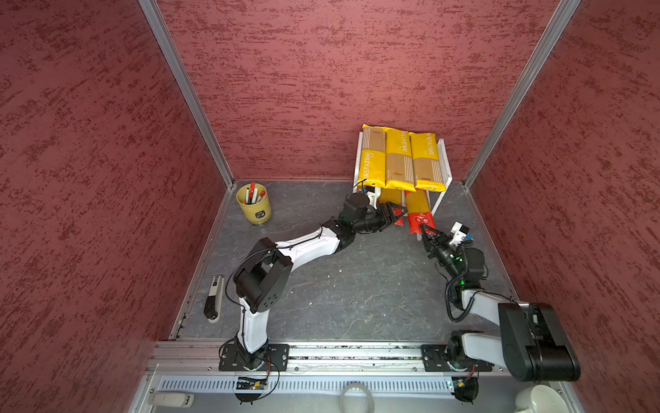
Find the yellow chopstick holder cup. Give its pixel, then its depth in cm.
(253, 199), 101.7 cm
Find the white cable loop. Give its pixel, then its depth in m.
(365, 388), 0.709 m
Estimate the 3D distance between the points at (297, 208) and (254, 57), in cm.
59.5
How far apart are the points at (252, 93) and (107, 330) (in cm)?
82.0
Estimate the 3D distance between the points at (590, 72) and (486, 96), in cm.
29.6
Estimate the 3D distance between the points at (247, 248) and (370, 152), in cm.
60.9
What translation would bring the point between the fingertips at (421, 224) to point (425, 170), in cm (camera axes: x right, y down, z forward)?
-0.8, -17.2, -6.1
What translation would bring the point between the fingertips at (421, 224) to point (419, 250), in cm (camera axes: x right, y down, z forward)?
4.4, 11.6, 15.7
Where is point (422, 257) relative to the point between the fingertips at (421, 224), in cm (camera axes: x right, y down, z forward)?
5.3, 13.9, 13.8
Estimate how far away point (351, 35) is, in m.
0.769
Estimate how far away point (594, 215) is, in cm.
65.1
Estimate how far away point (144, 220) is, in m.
0.720
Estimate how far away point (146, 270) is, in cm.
73.0
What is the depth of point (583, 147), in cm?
68.6
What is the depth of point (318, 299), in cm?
87.0
